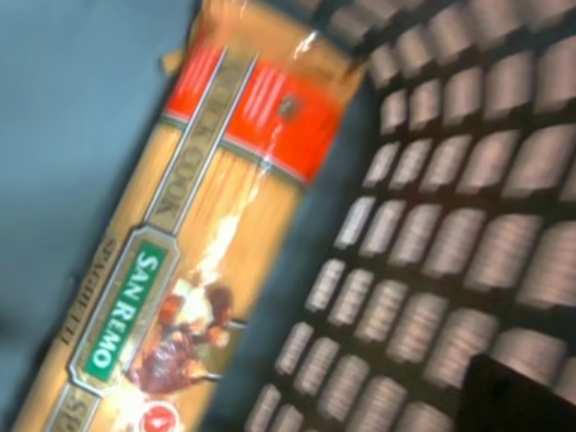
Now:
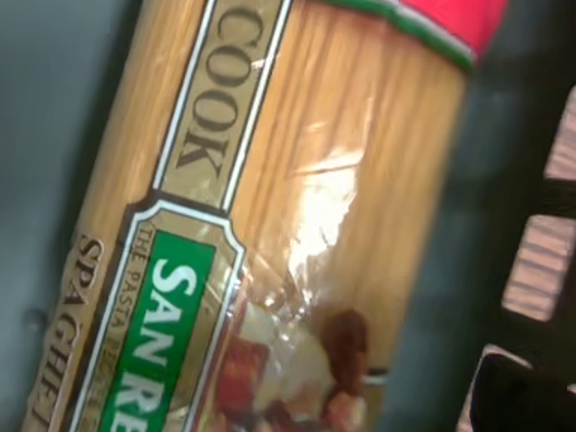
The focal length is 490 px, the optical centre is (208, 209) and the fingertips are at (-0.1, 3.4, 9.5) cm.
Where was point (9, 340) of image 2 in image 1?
[58, 286]
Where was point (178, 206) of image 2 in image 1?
[154, 230]
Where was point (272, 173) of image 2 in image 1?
[198, 221]
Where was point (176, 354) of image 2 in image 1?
[143, 295]
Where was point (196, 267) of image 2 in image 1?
[158, 257]
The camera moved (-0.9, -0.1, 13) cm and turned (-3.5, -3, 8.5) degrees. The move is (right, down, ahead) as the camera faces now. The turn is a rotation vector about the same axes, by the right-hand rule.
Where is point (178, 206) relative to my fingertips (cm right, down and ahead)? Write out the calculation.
In image 1: (154, 230)
Lens distortion: small
Corrected for the turn = (154, 230) rotated by (3.5, 3, -8.5) degrees = (181, 206)
Disparity in x = 181 - 178 = 3 px, too small to triangulate
Depth ≈ 9.4 cm
Right of the camera = (x - centre x) * depth / focal length = (178 - 208) * 9.4 / 490 = -0.6 cm
Down from the camera = (y - centre y) * depth / focal length = (206 - 209) * 9.4 / 490 = -0.1 cm
Offset = (right, down, depth) - fingertips = (-0.6, -0.1, 9.4) - (-0.1, 3.4, 9.5) = (-0.5, -3.5, -0.1) cm
Between the fingers? no
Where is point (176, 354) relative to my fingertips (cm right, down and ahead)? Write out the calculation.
In image 1: (143, 295)
Lens distortion: small
Corrected for the turn = (143, 295) rotated by (3.5, 3, -8.5) degrees = (180, 271)
Disparity in y = 271 - 354 = -83 px
Pixels from centre = 271 - 209 = 62 px
Depth = (focal length * move down - pixels from centre * move ahead) / disparity = (490 * (-0.1) - 62 * 13) / (-83) = (-49 - 806) / (-83) = -855 / (-83) = 10.3 cm
Right of the camera = (x - centre x) * depth / focal length = (176 - 208) * 10.3 / 490 = -0.7 cm
Down from the camera = (y - centre y) * depth / focal length = (354 - 209) * 10.3 / 490 = 3.0 cm
Offset = (right, down, depth) - fingertips = (-0.7, 3.0, 10.3) - (-0.1, 3.4, 9.5) = (-0.6, -0.4, 0.8) cm
Between the fingers? maybe
